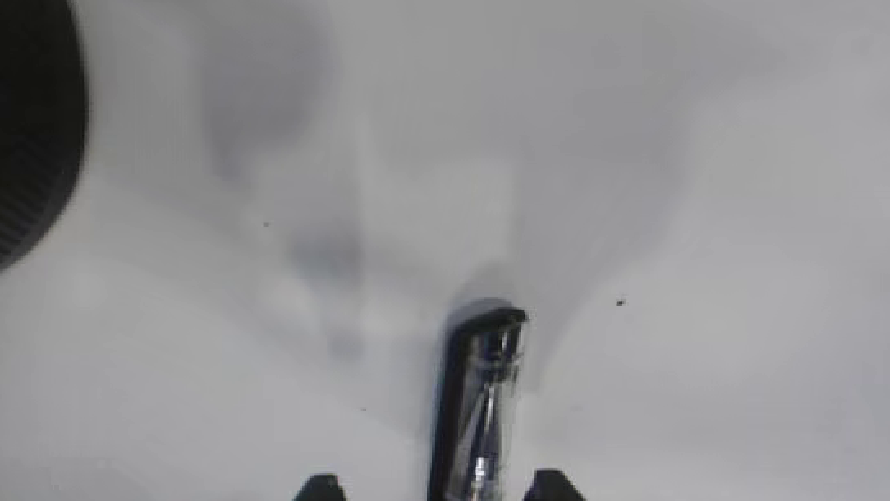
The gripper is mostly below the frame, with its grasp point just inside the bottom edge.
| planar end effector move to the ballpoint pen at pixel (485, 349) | Right: 1.0 centimeters / up: 1.4 centimeters. |
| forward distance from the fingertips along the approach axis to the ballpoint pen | 2.1 centimeters. |
